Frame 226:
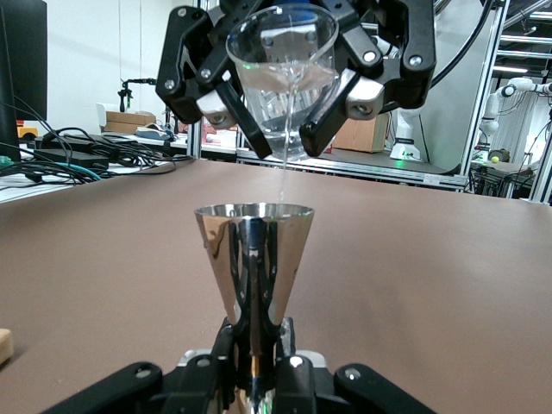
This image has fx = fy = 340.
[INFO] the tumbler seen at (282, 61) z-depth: 185 mm
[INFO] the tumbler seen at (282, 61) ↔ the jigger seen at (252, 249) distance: 123 mm
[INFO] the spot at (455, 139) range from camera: 1903 mm
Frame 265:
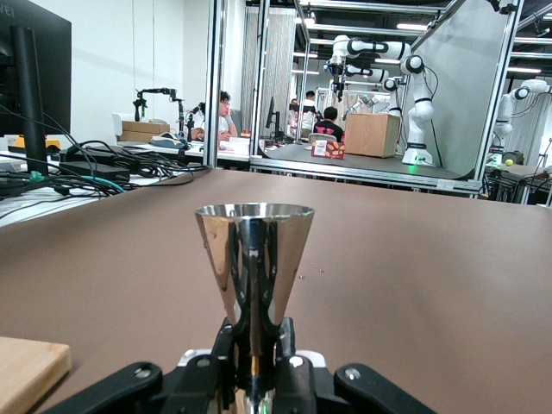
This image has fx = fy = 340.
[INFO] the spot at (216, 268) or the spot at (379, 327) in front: The spot at (216, 268)
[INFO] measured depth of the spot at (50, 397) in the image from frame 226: 188 mm
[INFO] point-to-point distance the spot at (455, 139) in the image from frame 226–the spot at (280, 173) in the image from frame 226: 1316 mm
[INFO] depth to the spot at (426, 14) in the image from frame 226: 188 mm
